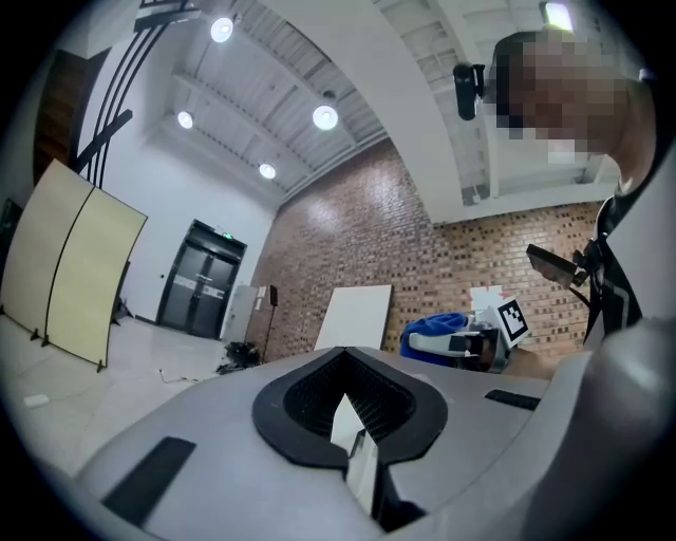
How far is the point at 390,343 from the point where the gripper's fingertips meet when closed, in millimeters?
1749

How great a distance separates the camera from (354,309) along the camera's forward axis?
1966 millimetres

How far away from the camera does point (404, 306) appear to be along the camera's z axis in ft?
5.492

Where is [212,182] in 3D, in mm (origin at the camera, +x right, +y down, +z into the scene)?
(-4416, -2953, 4163)

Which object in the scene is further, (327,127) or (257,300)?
(257,300)

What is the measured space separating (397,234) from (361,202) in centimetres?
114.5

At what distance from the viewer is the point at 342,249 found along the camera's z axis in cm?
267.7

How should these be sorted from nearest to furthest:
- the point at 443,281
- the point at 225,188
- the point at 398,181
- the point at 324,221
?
the point at 443,281 < the point at 398,181 < the point at 324,221 < the point at 225,188

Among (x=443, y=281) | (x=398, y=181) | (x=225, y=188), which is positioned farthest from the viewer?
(x=225, y=188)

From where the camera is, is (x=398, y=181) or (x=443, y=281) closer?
(x=443, y=281)

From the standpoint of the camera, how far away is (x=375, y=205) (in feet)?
8.468

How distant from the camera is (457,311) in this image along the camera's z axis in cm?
130.5

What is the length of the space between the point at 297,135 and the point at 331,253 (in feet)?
13.658

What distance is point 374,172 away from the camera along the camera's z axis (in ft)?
9.802

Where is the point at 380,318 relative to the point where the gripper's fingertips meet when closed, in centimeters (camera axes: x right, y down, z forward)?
(40.7, 49.1, 157.9)

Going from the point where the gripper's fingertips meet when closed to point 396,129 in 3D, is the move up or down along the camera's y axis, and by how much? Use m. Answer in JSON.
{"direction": "up", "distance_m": 1.080}

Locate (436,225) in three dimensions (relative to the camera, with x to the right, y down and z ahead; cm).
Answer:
(114.9, -53.2, 176.6)

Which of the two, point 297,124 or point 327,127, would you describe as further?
point 297,124

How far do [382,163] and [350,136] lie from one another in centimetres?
166.6

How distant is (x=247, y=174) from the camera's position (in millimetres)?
5026

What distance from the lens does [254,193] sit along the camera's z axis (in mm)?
5314

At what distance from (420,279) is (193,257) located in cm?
580.3

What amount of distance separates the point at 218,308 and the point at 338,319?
4486 millimetres

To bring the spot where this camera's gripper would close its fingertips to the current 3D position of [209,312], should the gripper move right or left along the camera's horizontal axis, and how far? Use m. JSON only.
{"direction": "left", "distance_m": 4.119}

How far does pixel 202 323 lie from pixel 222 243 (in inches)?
103.03

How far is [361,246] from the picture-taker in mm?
2423

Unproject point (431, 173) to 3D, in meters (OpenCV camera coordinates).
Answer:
(0.794, -0.855, 1.207)
